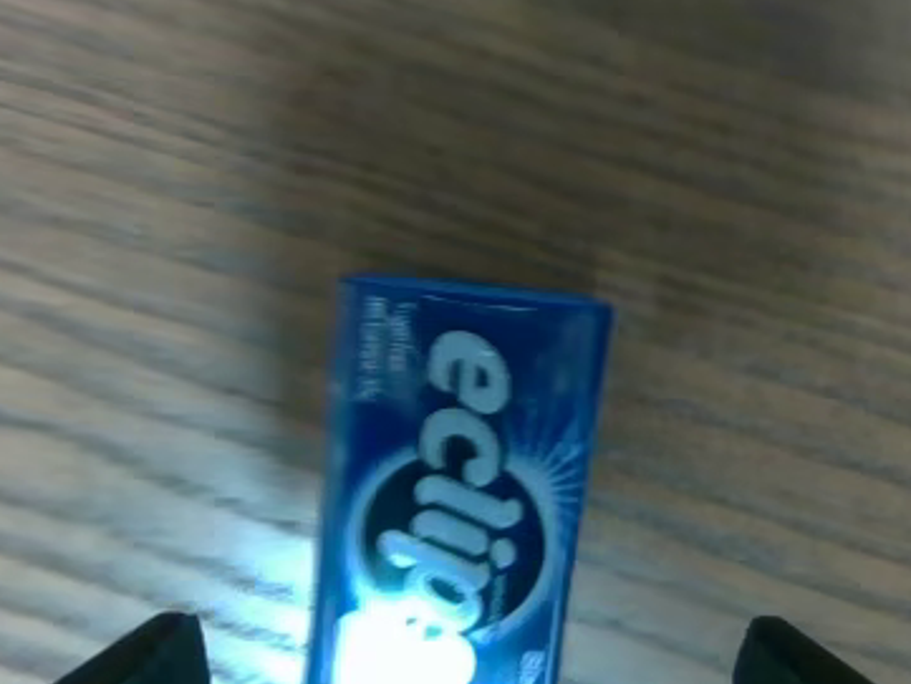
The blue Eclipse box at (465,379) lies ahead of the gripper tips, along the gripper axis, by 1.2 inches.
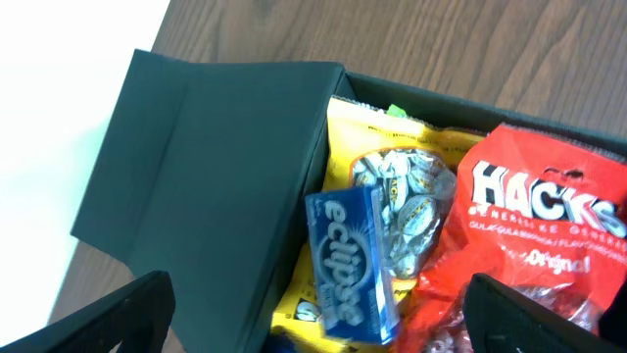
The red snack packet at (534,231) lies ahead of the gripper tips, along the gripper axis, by 1.9 inches.
